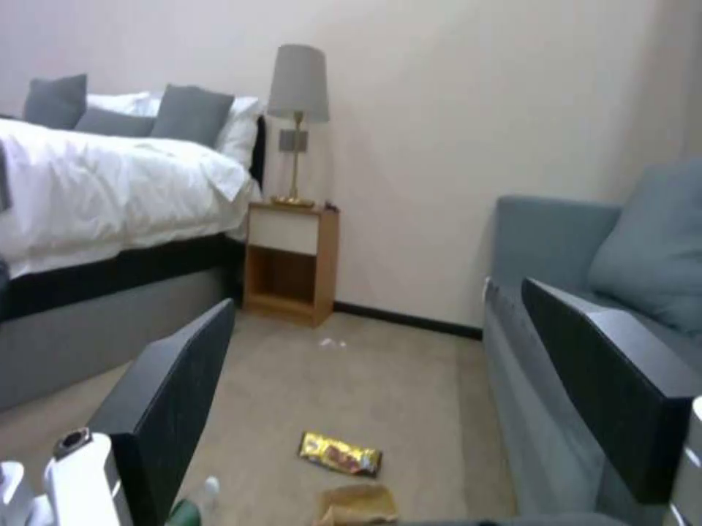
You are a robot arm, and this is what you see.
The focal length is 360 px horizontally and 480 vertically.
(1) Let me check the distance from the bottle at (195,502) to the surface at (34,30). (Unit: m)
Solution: approximately 3.01 m
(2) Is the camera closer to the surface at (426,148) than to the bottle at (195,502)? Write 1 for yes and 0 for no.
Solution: 0
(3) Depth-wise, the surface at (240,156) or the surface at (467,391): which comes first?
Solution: the surface at (467,391)
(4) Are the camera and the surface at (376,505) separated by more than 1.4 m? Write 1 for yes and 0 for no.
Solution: 0
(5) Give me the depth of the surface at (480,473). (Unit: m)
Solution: approximately 0.93 m
